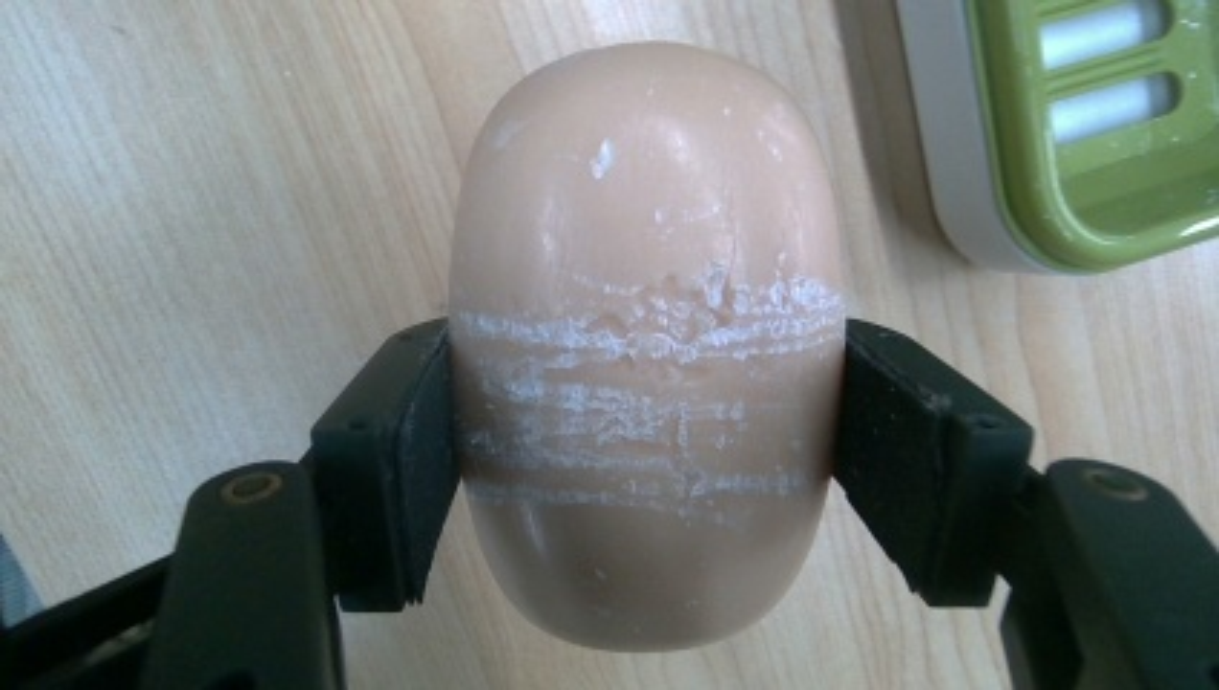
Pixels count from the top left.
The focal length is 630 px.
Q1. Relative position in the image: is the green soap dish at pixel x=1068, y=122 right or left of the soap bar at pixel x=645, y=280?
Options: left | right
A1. right

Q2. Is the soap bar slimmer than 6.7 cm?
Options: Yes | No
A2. Yes

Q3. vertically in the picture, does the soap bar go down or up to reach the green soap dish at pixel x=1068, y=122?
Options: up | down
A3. up

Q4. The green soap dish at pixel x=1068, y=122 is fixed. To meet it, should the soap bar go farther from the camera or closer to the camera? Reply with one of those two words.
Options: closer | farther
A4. farther

